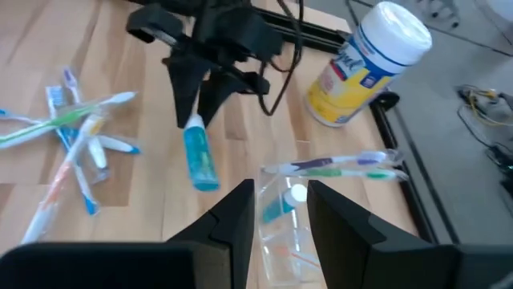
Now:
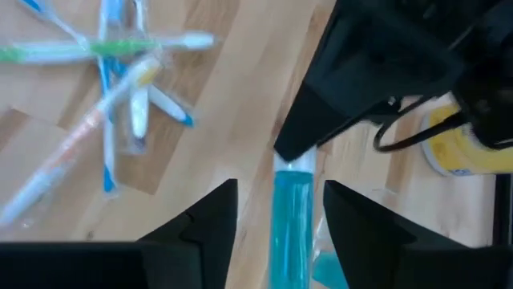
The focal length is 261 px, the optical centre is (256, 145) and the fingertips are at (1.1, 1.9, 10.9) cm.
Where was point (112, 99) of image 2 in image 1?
[75, 150]
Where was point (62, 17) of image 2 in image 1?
[19, 114]
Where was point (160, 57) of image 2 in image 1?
[100, 113]
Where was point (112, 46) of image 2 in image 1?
[63, 118]
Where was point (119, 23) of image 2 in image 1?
[63, 104]
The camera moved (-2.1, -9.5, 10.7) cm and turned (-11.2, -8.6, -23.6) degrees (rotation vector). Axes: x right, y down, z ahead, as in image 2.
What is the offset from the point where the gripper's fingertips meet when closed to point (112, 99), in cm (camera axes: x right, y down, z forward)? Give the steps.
Match in image 1: (75, 150)
Lens distortion: small
With the camera's turn undone = (75, 150) rotated by (11.2, 8.6, 23.6) degrees = (143, 39)
Disparity in y = 39 - 99 = -60 px
Pixels from centre = 39 - 145 = -106 px
Depth = (focal length * move down - pixels from centre * move ahead) / disparity = (261 * (-9.5) - (-106) * 10.7) / (-60) = (-2479.5 - (-1134.2)) / (-60) = -1345.3 / (-60) = 22.4 cm
Right of the camera = (x - centre x) * depth / focal length = (112 - 256) * 22.4 / 261 = -12.4 cm
Down from the camera = (y - centre y) * depth / focal length = (99 - 145) * 22.4 / 261 = -3.9 cm
Offset = (right, down, depth) - fingertips = (-12.4, -3.9, 22.4) - (1.1, 1.9, 10.9) = (-13.5, -5.8, 11.5) cm
Between the fingers? no
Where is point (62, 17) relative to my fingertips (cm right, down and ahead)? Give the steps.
Match in image 1: (19, 114)
Lens distortion: small
With the camera's turn undone = (19, 114) rotated by (11.2, 8.6, 23.6) degrees = (107, -15)
Disparity in x = 107 - 62 = 45 px
Pixels from centre = 107 - 256 = -149 px
Depth = (focal length * move right - pixels from centre * move ahead) / disparity = (261 * (-2.1) - (-149) * 10.7) / 45 = (-548.1 - (-1594.3)) / 45 = 1046.2 / 45 = 23.2 cm
Right of the camera ≈ -17.5 cm
Down from the camera ≈ -11.4 cm
Offset = (right, down, depth) - fingertips = (-17.5, -11.4, 23.2) - (1.1, 1.9, 10.9) = (-18.6, -13.3, 12.3) cm
Between the fingers? no
